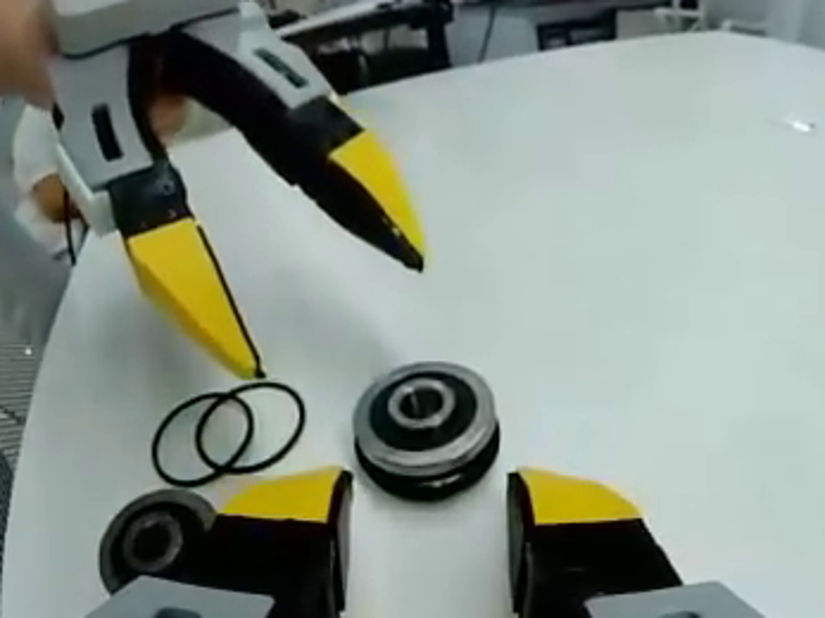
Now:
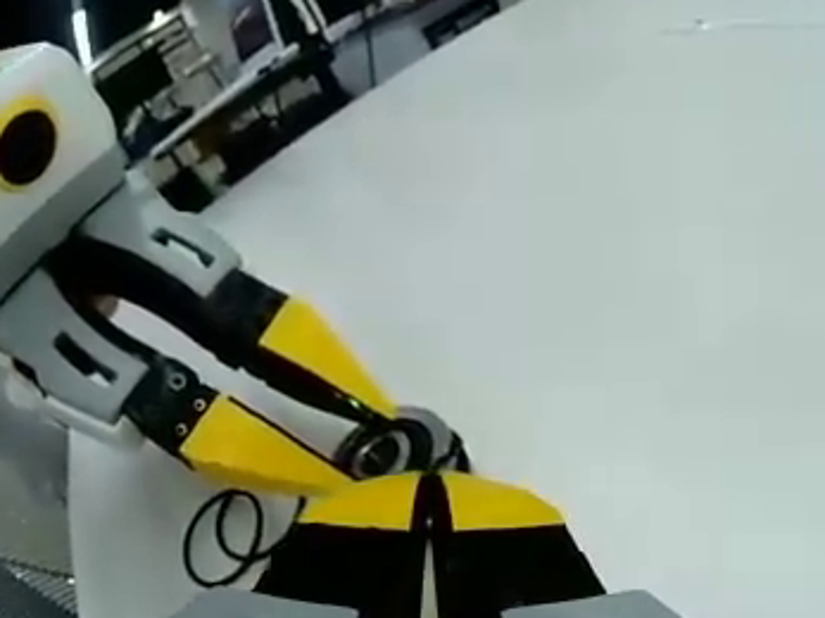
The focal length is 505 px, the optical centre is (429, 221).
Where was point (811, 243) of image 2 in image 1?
out of view
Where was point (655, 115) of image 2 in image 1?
[746, 193]
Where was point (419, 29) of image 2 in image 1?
[534, 25]
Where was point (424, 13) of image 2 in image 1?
[544, 11]
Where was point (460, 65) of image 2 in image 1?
[573, 69]
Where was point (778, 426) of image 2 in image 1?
[772, 520]
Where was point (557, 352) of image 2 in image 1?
[595, 376]
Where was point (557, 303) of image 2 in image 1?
[608, 330]
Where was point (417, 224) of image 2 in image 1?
[492, 205]
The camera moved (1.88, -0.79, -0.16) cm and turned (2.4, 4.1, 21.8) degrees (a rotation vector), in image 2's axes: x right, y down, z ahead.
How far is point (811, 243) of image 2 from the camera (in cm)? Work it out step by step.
Match in image 1: out of view, so can't triangulate
Estimated depth ≈ 14.4 cm
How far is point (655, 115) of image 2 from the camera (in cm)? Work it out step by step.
Match in image 1: (746, 193)
Lens distortion: too large to triangulate
Estimated depth ≈ 27.2 cm
